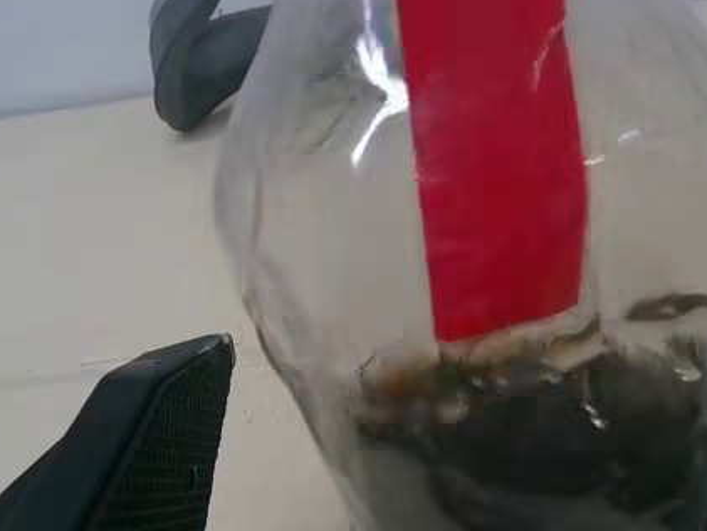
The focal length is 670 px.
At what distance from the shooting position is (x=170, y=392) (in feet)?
0.255

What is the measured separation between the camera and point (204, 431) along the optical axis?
0.290 feet

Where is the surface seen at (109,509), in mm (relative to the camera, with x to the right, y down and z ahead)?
(-23, 23, 62)

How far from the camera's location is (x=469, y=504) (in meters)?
0.077

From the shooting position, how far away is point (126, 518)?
0.213 feet

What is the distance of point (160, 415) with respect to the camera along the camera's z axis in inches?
2.93

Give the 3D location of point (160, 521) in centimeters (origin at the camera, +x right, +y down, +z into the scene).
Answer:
(-2.1, 2.8, 7.2)

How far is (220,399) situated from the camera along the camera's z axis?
0.318 ft

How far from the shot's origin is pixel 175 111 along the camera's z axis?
44.1cm

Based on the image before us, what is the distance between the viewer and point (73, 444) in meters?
0.068
